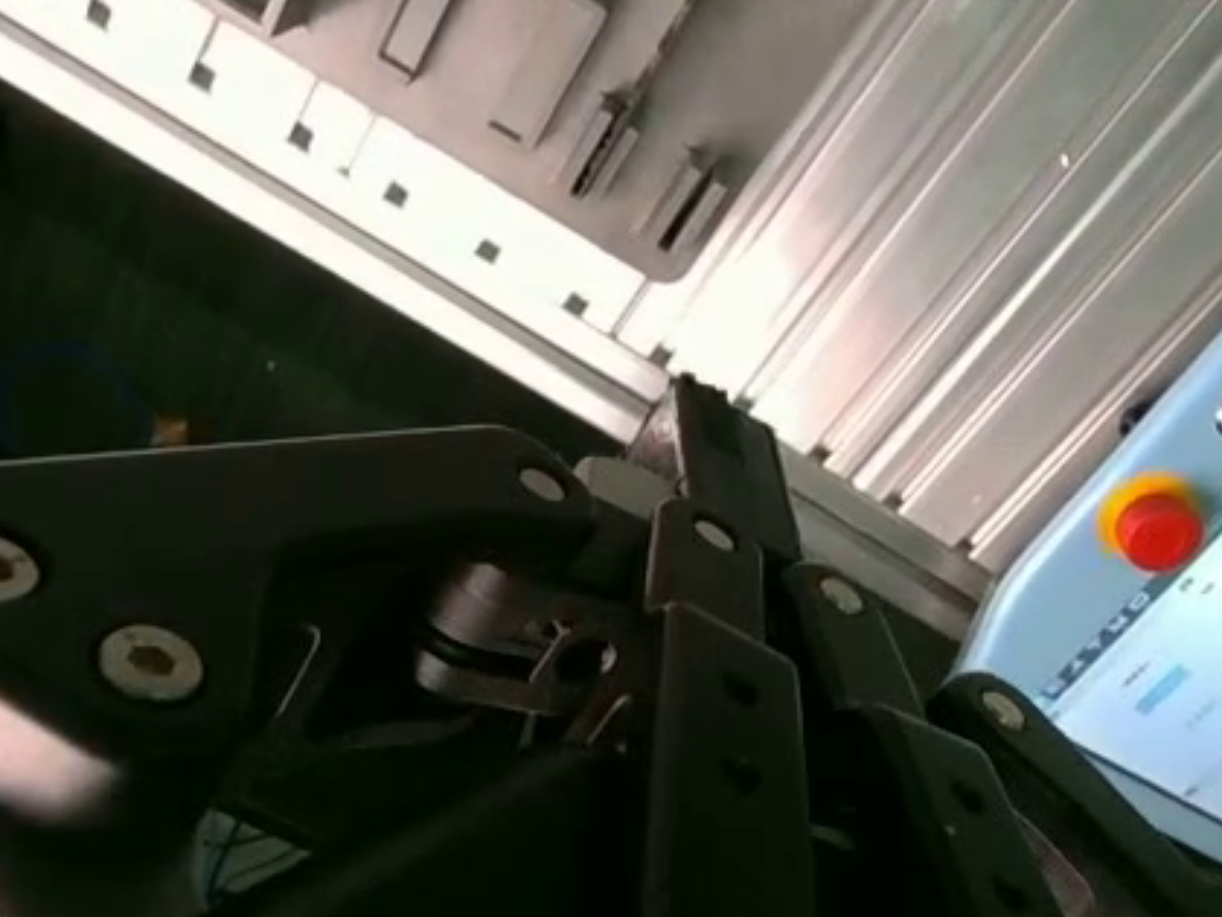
The span of the red button from edge to edge is 1.2 in.
The estimated depth of the red button from the camera is 16.8 in.
